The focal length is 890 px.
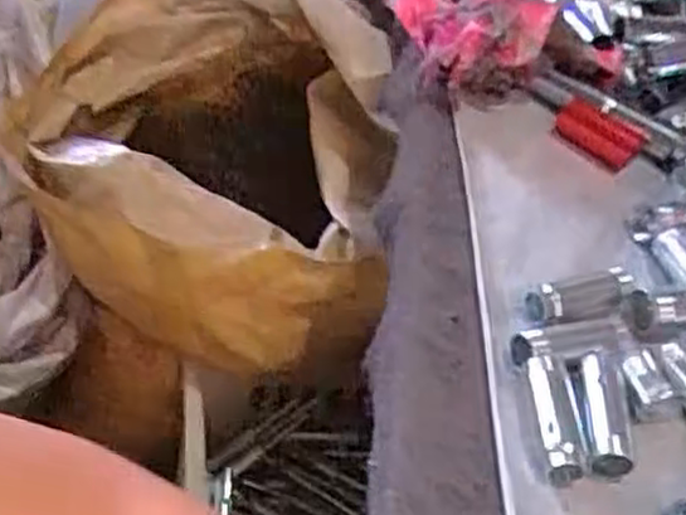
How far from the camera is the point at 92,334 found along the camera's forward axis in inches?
35.32

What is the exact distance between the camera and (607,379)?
0.531 metres

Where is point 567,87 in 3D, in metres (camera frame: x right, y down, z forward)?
(0.177, -0.135, 0.743)

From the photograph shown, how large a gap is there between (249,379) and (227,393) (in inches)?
1.33

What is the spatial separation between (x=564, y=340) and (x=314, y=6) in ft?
1.528

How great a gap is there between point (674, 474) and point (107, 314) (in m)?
0.553

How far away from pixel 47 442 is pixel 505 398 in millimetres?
280

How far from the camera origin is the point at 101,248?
0.767m

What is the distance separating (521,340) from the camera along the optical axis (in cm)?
53.1

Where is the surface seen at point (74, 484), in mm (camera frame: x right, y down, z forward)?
(-95, 81, 308)

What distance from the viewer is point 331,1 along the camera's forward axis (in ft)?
2.853

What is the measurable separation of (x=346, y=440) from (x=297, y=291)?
0.785ft

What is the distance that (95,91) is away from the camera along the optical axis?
100.5 cm

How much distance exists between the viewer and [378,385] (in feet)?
1.710

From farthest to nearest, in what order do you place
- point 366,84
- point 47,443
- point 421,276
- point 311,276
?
point 366,84, point 311,276, point 421,276, point 47,443

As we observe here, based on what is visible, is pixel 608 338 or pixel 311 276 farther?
pixel 311 276

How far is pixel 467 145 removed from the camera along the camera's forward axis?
678 millimetres

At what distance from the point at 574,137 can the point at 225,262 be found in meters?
0.293

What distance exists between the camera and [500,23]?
0.685 meters

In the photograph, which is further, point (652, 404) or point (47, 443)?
point (652, 404)

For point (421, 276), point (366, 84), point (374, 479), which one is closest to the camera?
point (374, 479)

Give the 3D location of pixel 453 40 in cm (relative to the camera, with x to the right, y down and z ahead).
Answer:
(8.3, -16.4, 69.6)

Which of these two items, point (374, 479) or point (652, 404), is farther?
point (652, 404)
